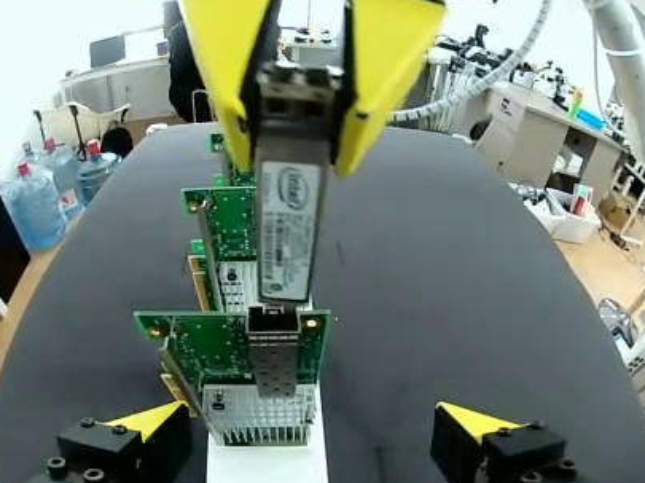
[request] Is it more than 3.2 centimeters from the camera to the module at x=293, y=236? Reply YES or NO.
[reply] YES
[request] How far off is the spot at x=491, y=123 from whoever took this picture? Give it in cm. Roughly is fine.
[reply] 182 centimeters
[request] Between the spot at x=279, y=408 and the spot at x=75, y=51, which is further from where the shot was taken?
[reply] the spot at x=75, y=51
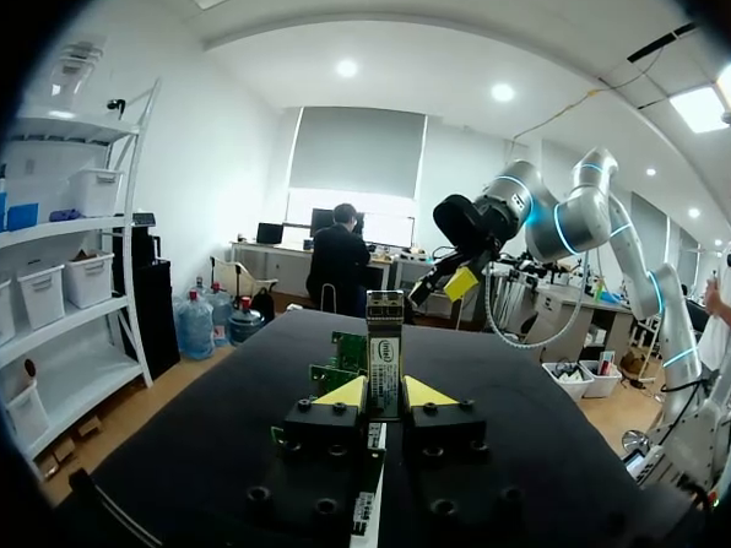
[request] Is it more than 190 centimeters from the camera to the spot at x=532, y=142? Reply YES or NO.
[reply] YES
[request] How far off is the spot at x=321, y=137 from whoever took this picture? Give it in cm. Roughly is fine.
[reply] 297 centimeters
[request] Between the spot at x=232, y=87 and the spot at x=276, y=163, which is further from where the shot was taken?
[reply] the spot at x=276, y=163
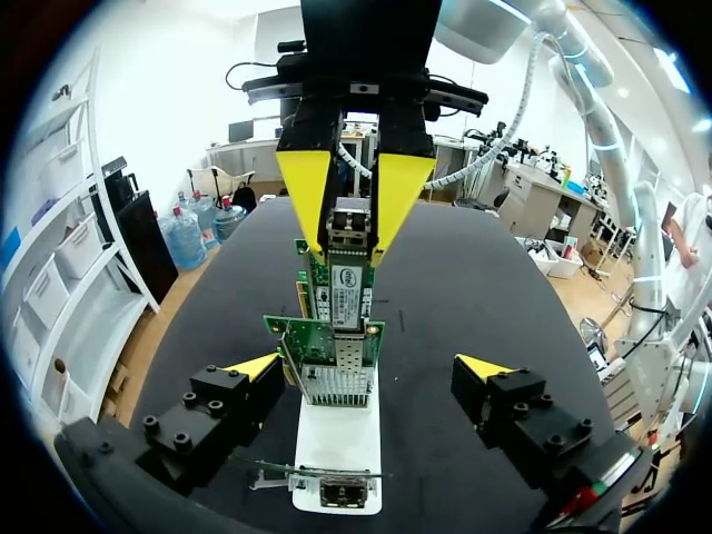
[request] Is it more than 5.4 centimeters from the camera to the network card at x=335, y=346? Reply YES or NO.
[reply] YES
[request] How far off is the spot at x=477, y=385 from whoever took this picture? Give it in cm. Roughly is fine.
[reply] 8 centimeters
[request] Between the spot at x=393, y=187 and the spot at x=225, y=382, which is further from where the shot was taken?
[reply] the spot at x=393, y=187
